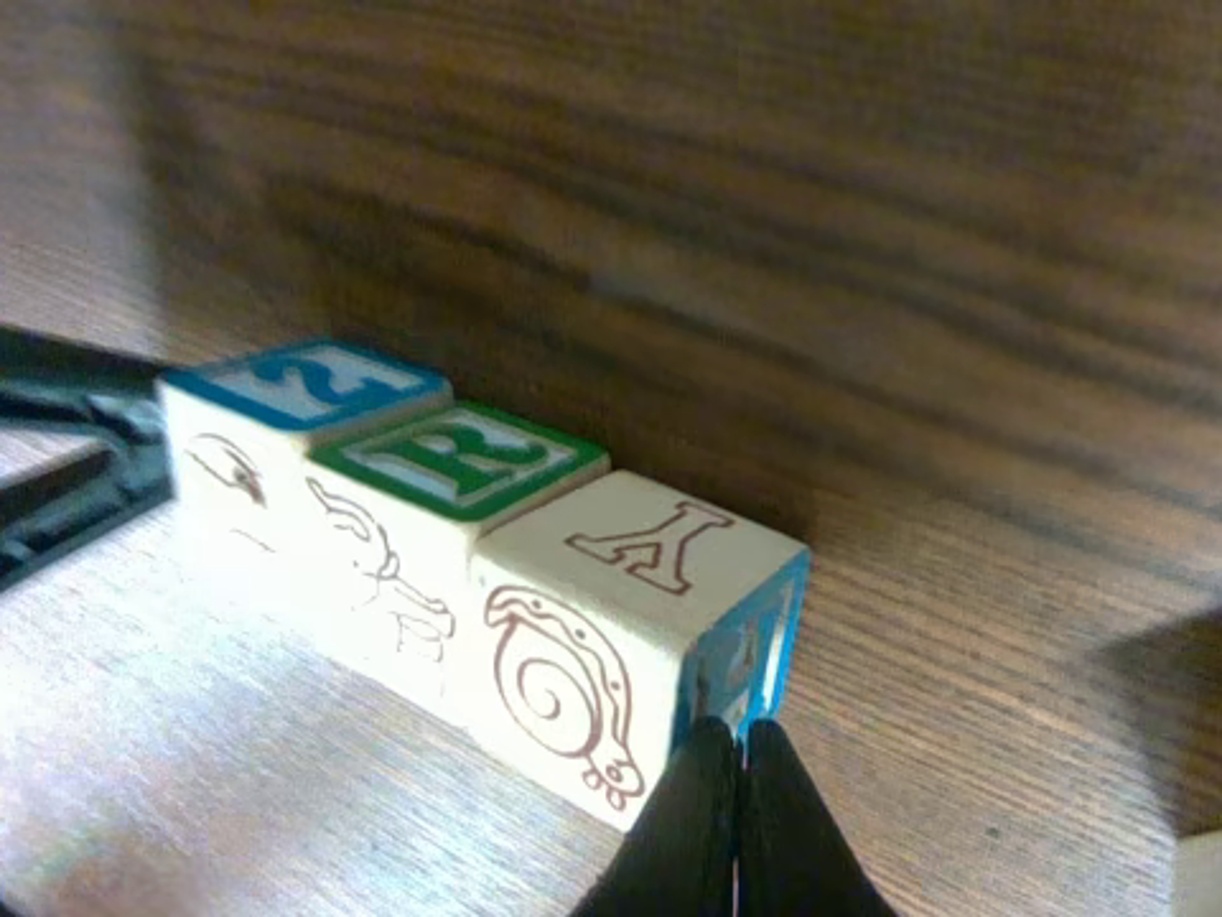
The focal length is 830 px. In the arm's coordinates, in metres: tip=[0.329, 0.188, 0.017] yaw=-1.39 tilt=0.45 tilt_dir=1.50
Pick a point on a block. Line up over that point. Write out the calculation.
Block: at (632, 602)
Where the gripper would land: (796, 668)
Offset right in the picture: about -0.011 m
Offset up in the picture: about 0.018 m
Picture right, in the arm's axes = (cos(yaw), sin(yaw)) = (cos(-1.39), sin(-1.39)) = (0.180, -0.984)
Picture up, in the arm's axes = (-sin(yaw), cos(yaw)) = (0.984, 0.180)
Move = offset right * picture right + offset up * picture up = -0.011 * (0.180, -0.984) + 0.018 * (0.984, 0.180) = (0.016, 0.014) m
Goal = tip + move = (0.329, 0.188) + (0.016, 0.014) = (0.345, 0.202) m
Distance to move = sqrt(0.016^2 + 0.014^2) = 0.021 m
Lined up before moving (within 0.02 m)? 0.021 >= 0.02, so no
